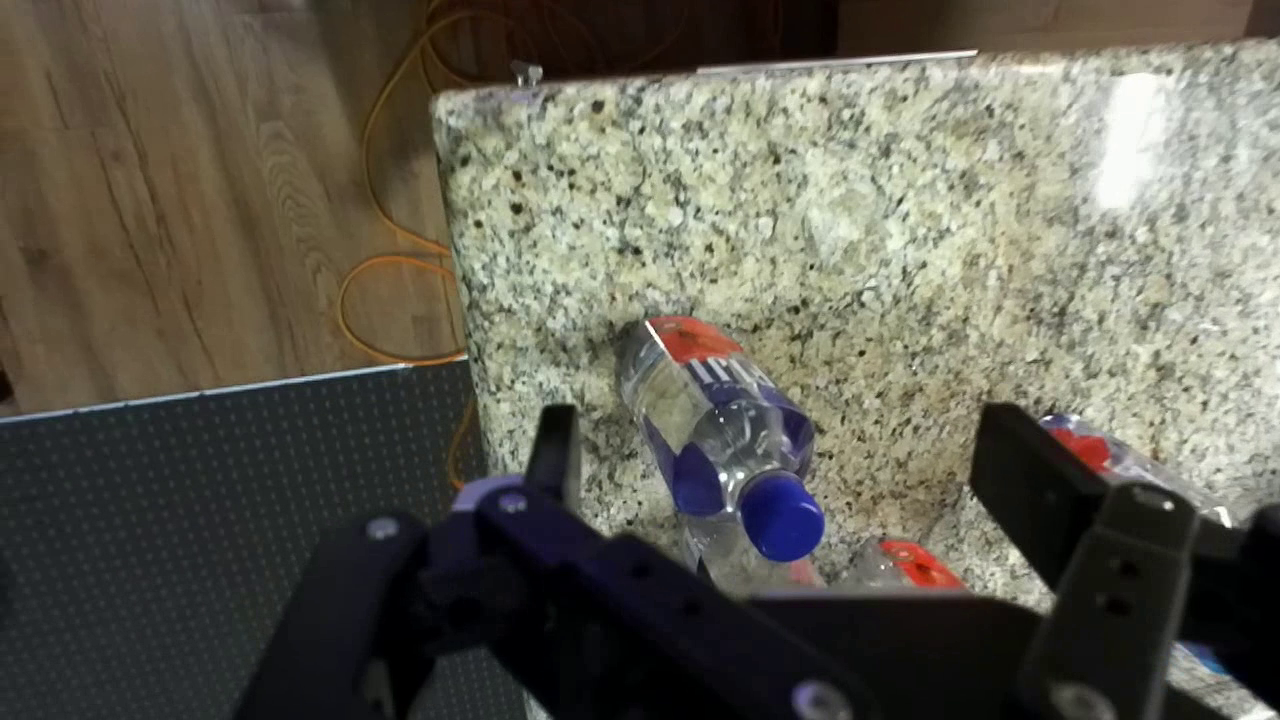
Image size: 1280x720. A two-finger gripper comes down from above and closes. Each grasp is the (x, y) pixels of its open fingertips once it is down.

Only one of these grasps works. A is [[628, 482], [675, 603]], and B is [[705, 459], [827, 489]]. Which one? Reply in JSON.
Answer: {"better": "B", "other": "misses"}

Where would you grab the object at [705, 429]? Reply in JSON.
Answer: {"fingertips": [[681, 532], [823, 429]]}

